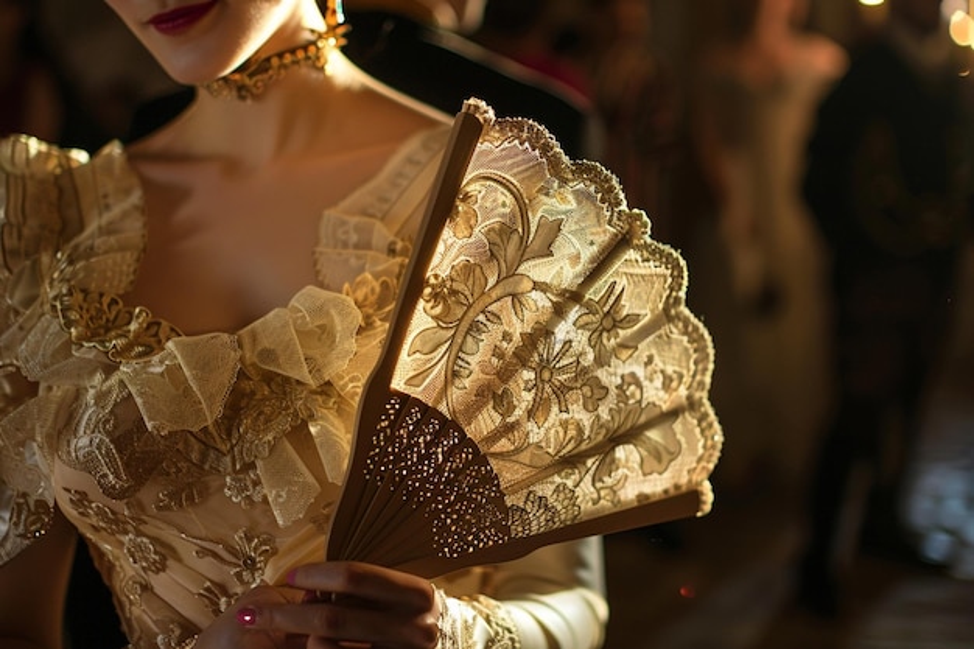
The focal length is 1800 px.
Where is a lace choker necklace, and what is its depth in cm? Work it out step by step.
Location: (277, 66)
Edges: (210, 94), (347, 28)
Span in pixels = sqrt((347 - 210)^2 + (94 - 28)^2) = 152 px
Actual span: about 9.8 cm
Distance = focal length * actual span / span in pixels = 1800 * 9.8 / 152 = 116.1 cm
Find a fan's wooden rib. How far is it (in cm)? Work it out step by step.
Location: (408, 301)
Edges: (330, 556), (470, 108)
Span in pixels = sqrt((470 - 330)^2 + (556 - 108)^2) = 469 px
Actual span: about 25.4 cm
Distance = focal length * actual span / span in pixels = 1800 * 25.4 / 469 = 97.5 cm
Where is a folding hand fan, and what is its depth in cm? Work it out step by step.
Location: (528, 368)
Edges: (476, 564), (579, 162)
Span in pixels = sqrt((579 - 476)^2 + (564 - 162)^2) = 415 px
Actual span: about 22.8 cm
Distance = focal length * actual span / span in pixels = 1800 * 22.8 / 415 = 98.9 cm
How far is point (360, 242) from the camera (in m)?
1.125
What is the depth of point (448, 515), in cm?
98.7
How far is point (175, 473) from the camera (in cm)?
107.0
